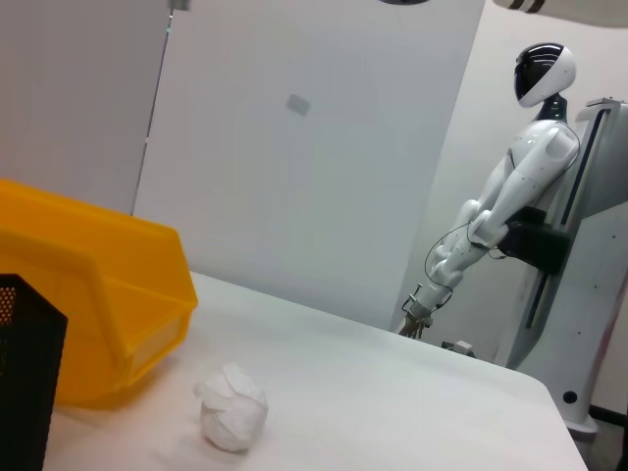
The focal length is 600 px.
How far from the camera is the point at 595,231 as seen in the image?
183.9cm

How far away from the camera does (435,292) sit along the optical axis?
1999 millimetres

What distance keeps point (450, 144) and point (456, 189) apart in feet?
0.613

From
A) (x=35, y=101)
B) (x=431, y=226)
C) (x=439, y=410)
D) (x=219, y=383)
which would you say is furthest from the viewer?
(x=431, y=226)

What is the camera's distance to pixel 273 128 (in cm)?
81.0

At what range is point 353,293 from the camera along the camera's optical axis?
837mm

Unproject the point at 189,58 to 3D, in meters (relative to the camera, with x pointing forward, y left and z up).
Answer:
(0.806, 0.158, 0.241)

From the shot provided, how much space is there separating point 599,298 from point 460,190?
0.762 metres

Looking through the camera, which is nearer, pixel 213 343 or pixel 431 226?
pixel 213 343

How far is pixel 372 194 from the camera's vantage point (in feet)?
2.661

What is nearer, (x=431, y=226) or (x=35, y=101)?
(x=35, y=101)

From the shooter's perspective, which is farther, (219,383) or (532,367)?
(532,367)

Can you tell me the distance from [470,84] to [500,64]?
137 mm

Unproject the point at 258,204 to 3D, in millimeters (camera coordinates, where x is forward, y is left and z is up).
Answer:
(829, 68, 46)

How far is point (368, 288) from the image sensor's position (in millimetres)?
834

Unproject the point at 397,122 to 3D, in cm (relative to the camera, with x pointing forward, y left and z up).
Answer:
(79.1, -11.9, 15.3)

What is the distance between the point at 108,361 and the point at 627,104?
1811 millimetres

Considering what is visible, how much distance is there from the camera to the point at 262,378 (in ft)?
1.845

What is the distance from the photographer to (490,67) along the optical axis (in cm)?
238.4

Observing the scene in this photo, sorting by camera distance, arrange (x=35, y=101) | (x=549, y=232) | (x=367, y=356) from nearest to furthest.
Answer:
1. (x=367, y=356)
2. (x=35, y=101)
3. (x=549, y=232)

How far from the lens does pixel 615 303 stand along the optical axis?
187.5 cm

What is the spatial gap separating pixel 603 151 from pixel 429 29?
1.282 m

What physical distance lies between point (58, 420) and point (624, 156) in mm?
1820
